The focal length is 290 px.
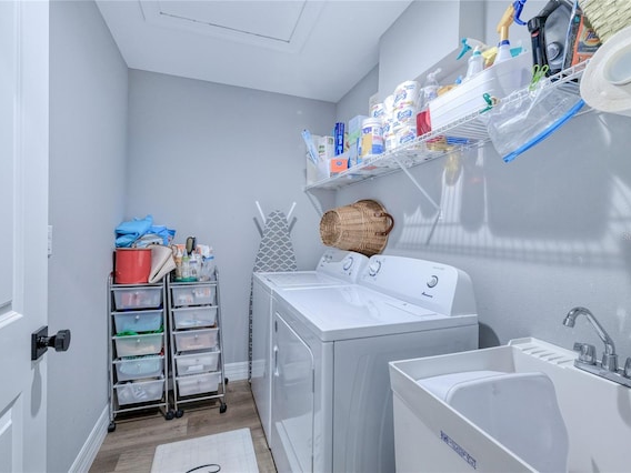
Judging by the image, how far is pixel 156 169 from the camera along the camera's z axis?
2.43m

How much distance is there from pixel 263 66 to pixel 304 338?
2149 millimetres

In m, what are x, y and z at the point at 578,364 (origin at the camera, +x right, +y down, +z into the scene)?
(0.79, 0.39, 0.91)

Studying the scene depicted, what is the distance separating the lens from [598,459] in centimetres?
84

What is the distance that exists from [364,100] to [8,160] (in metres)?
2.37

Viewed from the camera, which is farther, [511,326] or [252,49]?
[252,49]

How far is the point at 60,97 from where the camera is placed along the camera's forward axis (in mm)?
1289

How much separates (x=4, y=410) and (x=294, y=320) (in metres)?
0.95

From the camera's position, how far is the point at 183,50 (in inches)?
84.4

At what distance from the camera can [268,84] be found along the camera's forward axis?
2.63 metres

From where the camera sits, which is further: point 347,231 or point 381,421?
point 347,231

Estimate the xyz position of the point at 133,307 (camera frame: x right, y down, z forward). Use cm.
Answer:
(-131, 51, 204)

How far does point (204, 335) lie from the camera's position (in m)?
2.23

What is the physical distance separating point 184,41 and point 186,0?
0.41 metres

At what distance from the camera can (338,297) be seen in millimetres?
1590

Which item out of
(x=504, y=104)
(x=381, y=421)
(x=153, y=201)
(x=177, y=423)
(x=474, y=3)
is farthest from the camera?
(x=153, y=201)

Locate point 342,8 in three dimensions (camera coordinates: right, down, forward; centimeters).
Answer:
(16, -135, 173)

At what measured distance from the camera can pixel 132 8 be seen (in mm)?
1739

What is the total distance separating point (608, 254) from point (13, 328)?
5.36 feet

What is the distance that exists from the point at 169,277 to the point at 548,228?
7.50 feet

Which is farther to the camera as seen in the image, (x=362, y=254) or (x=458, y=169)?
(x=362, y=254)

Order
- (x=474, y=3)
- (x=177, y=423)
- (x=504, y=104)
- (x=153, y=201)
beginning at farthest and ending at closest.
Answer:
(x=153, y=201)
(x=177, y=423)
(x=474, y=3)
(x=504, y=104)

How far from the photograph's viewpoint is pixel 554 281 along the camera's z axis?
1066mm
